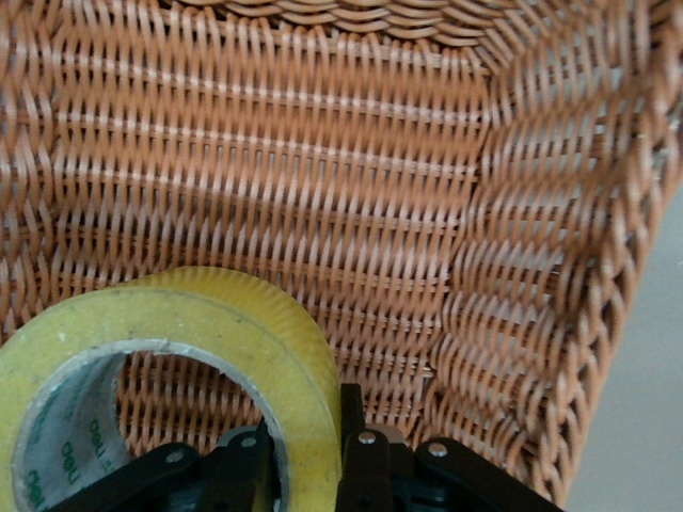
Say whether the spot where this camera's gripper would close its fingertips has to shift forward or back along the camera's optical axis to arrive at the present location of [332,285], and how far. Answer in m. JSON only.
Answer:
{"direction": "forward", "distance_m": 0.023}

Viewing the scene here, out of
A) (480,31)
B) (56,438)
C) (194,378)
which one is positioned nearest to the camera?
(56,438)

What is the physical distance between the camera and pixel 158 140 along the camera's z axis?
172 millimetres

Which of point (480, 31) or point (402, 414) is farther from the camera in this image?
point (402, 414)

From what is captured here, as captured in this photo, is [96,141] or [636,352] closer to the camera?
[96,141]

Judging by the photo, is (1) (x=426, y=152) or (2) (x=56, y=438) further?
(1) (x=426, y=152)

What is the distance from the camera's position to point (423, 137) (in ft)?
0.577

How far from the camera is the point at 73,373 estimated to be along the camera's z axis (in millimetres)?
111

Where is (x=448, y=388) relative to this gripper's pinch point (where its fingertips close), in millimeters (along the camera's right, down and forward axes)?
(56, -2, 16)

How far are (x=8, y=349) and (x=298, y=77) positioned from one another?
135 mm

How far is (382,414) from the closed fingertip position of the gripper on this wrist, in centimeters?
5.0

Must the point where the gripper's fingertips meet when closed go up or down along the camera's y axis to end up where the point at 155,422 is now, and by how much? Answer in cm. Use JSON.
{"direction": "down", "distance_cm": 2.0}

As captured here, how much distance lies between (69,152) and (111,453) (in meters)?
0.122

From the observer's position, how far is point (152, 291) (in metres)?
0.107

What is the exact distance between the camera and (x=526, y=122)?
6.22 inches

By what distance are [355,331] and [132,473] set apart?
0.356 feet

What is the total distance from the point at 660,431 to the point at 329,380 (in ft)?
0.638

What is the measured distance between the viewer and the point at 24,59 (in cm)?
15.5

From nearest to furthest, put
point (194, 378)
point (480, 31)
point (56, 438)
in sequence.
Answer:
1. point (56, 438)
2. point (480, 31)
3. point (194, 378)

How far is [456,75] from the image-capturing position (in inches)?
6.74

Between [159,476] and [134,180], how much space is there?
0.400 feet

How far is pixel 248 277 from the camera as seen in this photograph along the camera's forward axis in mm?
148

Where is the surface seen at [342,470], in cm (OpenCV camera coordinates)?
(-0.1, 5.6, 10.7)

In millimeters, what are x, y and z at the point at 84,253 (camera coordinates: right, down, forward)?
(-114, -2, 180)

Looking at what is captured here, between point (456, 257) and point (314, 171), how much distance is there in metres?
0.073

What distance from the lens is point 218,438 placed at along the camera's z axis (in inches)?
7.87

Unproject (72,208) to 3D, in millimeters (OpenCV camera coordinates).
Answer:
(-117, -21, 176)
